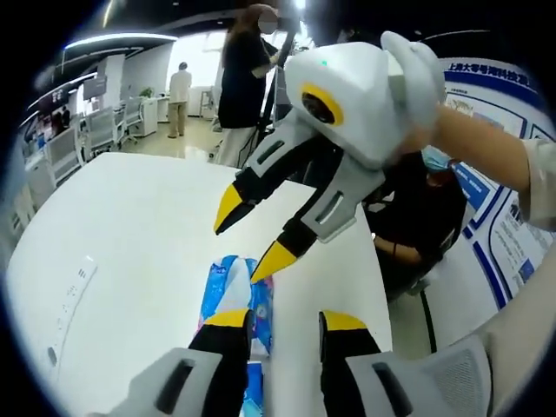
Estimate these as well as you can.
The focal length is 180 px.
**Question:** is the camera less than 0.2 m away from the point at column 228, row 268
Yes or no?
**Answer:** no

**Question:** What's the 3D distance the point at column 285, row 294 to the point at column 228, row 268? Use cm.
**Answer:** 10

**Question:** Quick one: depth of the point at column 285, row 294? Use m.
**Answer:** 0.28

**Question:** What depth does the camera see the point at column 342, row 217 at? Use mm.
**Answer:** 121

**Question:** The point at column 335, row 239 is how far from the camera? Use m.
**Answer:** 0.41

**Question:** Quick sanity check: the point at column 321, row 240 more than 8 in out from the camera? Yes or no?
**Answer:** no

